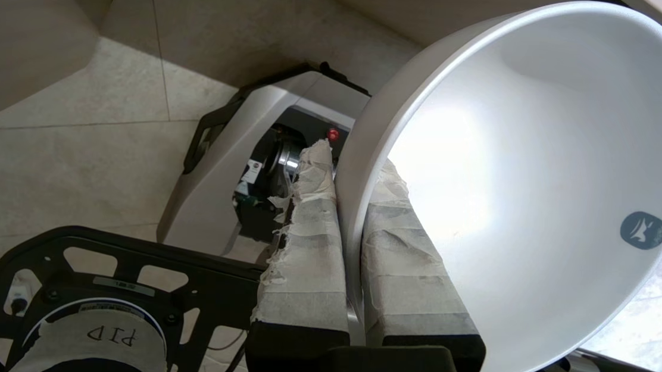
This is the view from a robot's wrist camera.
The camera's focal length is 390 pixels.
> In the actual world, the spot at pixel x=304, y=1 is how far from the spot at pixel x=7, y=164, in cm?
93.3 cm
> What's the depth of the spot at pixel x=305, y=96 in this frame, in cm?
84.5 cm
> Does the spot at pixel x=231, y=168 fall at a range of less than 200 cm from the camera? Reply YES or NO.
YES
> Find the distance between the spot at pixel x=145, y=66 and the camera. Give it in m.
0.995 m
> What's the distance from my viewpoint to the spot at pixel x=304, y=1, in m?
1.018 m
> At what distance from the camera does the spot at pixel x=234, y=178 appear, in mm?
904 mm
